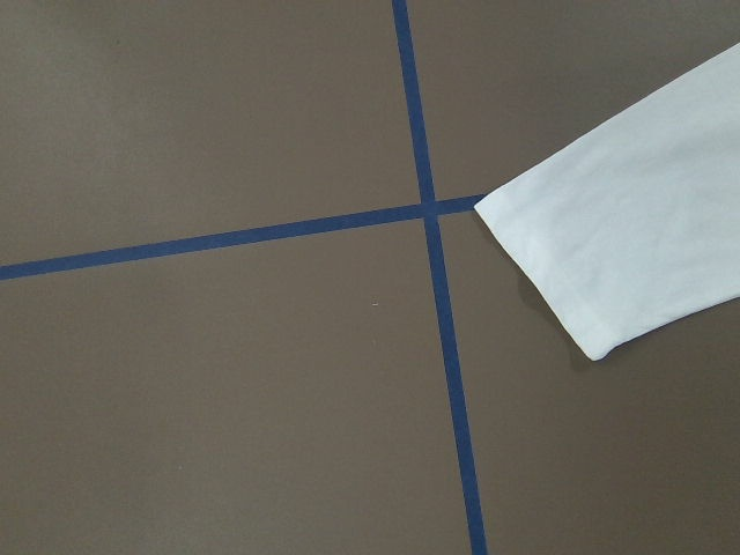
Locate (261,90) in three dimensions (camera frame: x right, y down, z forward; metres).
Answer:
(-0.077, -0.135, 0.382)

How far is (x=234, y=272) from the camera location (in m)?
0.373

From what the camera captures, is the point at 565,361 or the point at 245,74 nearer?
the point at 565,361

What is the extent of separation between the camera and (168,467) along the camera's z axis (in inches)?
14.40

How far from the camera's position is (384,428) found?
357 mm

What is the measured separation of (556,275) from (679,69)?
0.537ft

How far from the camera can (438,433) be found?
35.4cm

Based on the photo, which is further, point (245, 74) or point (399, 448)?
point (245, 74)

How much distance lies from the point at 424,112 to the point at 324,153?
0.246ft

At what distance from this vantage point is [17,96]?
15.63 inches

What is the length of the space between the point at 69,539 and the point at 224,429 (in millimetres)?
132

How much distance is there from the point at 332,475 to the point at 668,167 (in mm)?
302

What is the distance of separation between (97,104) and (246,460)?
0.908 ft

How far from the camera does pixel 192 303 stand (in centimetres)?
37.4

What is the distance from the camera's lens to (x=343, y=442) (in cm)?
35.8

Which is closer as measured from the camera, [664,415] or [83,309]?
[664,415]

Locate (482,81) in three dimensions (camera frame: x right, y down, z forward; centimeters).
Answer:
(7.7, -13.7, 37.0)

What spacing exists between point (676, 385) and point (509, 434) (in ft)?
0.365

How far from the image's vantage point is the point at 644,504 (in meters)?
0.340

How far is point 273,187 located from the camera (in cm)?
37.6

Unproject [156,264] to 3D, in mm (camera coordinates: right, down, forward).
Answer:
(-150, -12, 378)
